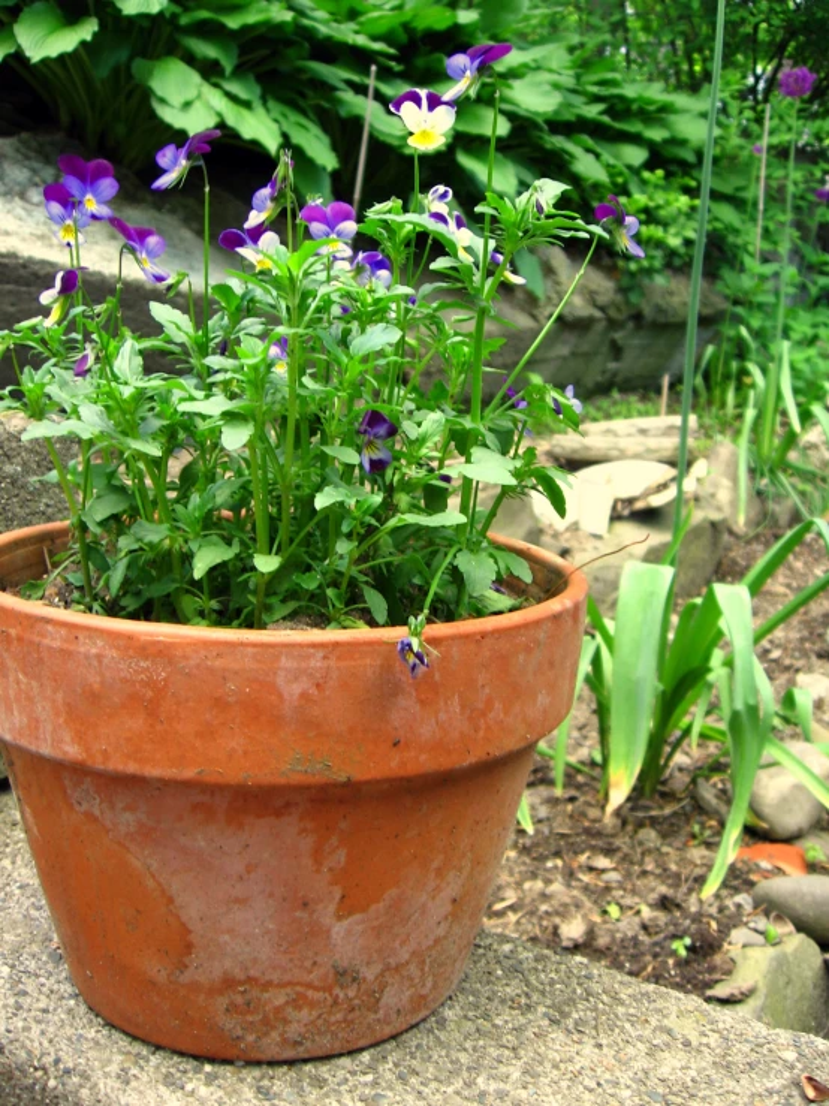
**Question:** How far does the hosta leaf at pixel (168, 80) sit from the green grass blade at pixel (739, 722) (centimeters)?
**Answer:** They're about 104.8cm apart.

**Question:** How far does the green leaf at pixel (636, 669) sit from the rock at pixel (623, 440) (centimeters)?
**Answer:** They're about 99.3cm apart.

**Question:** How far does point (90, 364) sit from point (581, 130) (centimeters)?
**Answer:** They're about 167.1cm apart.

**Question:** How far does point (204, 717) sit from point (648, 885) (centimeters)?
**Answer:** They're about 59.0cm apart.

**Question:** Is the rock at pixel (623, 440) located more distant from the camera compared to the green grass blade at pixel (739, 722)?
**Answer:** Yes

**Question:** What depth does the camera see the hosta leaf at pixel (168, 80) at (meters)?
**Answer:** I'd say 1.951m.

